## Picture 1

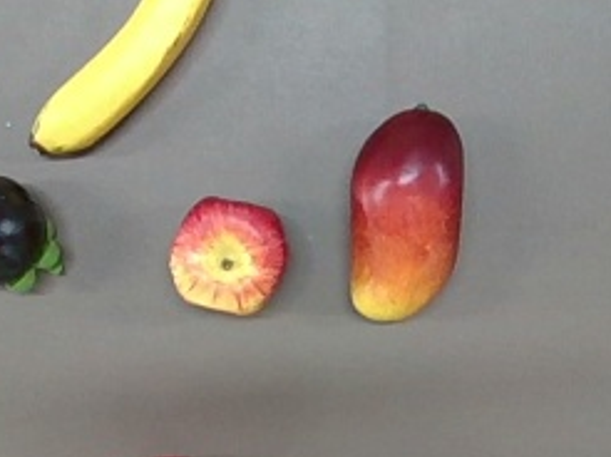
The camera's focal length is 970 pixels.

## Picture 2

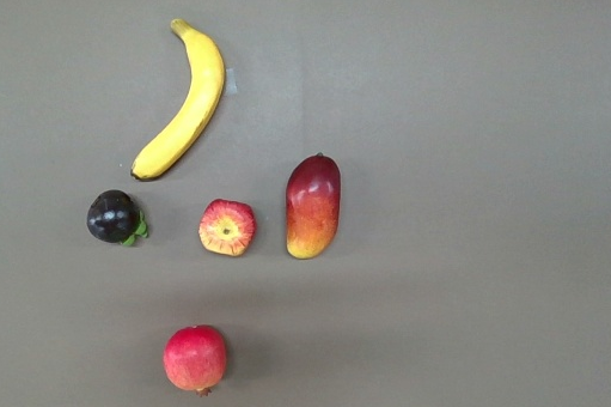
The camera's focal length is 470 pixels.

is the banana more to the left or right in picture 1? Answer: left
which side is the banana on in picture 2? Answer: left
